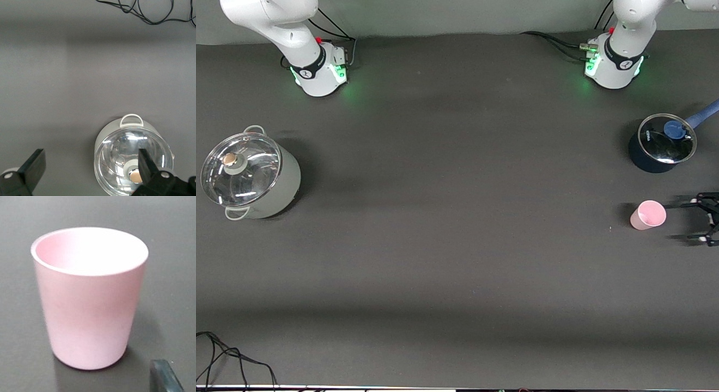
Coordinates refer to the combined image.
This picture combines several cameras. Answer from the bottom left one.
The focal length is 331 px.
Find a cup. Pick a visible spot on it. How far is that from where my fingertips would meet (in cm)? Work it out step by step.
Where the fingertips would meet: pixel (57, 384), depth ≈ 16.4 cm
Cup: pixel (89, 297), depth ≈ 19.2 cm
Forward = object depth - fingertip depth = 19.2 - 16.4 = 2.8 cm
Right of the fingertips ≈ 1.7 cm
Down from the fingertips ≈ -4.0 cm
Total distance = sqrt(forward^2 + right^2 + down^2) = sqrt(2.8^2 + 1.7^2 + (-4.0)^2) = 5.2 cm
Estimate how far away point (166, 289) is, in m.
0.325
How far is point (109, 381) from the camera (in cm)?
21.9
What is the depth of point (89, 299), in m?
0.192
